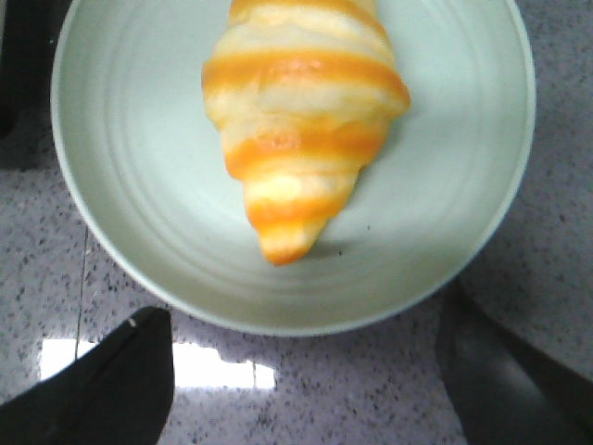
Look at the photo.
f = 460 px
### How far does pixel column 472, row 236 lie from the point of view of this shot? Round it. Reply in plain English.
In camera coordinates, pixel column 472, row 236 has a depth of 0.18 m.

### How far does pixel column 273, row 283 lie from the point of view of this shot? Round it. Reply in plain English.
In camera coordinates, pixel column 273, row 283 has a depth of 0.19 m.

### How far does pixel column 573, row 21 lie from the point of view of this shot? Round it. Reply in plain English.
In camera coordinates, pixel column 573, row 21 has a depth of 0.22 m.

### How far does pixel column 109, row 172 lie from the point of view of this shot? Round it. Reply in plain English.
In camera coordinates, pixel column 109, row 172 has a depth of 0.20 m.

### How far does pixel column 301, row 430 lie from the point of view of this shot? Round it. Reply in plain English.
In camera coordinates, pixel column 301, row 430 has a depth of 0.20 m.

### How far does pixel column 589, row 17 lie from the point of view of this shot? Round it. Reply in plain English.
In camera coordinates, pixel column 589, row 17 has a depth of 0.22 m.

